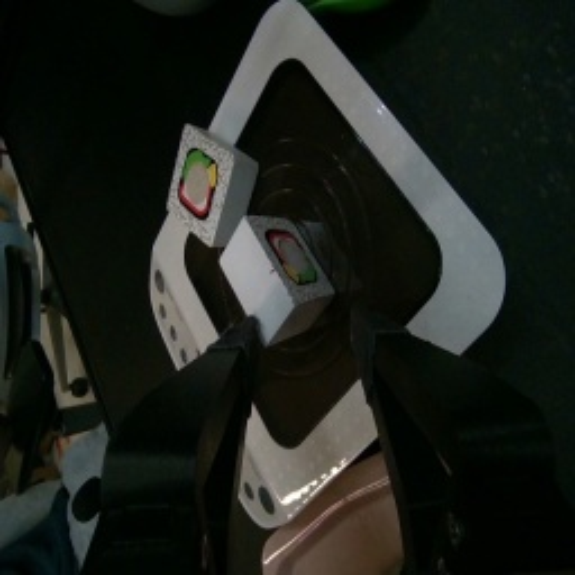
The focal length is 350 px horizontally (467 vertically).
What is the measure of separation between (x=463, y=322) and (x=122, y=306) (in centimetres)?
27.5

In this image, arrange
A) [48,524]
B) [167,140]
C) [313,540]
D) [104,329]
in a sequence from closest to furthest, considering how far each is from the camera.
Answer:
[313,540] → [167,140] → [104,329] → [48,524]

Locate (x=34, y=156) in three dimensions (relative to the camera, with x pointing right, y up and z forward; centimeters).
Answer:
(-28.6, 10.9, 39.2)

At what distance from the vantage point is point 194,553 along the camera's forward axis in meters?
0.072

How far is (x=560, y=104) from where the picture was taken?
140mm

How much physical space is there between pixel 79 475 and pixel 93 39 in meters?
0.468

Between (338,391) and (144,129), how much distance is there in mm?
221

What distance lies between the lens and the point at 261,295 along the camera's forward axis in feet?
0.462

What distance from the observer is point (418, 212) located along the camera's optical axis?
0.465 ft

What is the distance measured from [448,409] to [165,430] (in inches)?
2.53

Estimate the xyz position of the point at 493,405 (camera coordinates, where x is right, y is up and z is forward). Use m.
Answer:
(0.046, -0.020, 0.079)

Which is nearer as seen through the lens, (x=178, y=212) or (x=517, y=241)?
(x=517, y=241)

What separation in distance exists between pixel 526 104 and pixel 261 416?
0.166 m

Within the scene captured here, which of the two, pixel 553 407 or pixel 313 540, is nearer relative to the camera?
pixel 553 407

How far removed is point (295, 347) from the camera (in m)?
0.179

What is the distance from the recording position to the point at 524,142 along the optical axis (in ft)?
0.481

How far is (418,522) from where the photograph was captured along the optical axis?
0.332 ft

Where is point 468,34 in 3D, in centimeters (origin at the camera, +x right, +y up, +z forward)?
(8.0, 8.4, 15.6)

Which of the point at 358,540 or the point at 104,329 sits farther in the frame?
the point at 104,329

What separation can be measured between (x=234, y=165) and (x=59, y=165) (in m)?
0.290

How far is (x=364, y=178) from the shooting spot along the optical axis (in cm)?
15.5

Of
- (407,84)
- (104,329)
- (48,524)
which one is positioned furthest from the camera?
(48,524)

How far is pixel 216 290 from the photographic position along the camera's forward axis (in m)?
0.207
